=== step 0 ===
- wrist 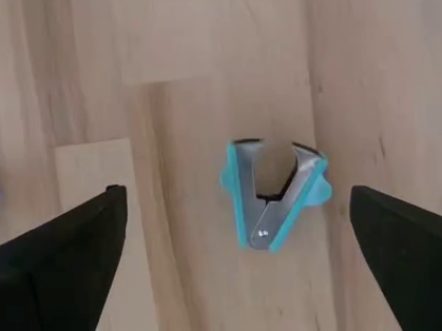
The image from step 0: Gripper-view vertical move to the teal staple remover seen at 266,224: down
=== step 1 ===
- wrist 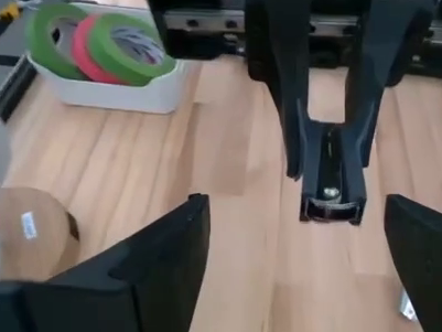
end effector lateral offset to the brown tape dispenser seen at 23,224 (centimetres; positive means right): -27.6
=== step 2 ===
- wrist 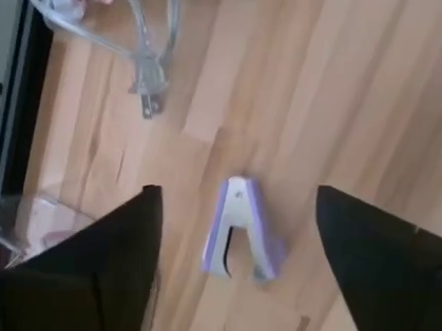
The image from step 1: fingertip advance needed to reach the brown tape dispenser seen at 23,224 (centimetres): 23.4
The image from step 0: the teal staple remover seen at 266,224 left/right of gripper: right
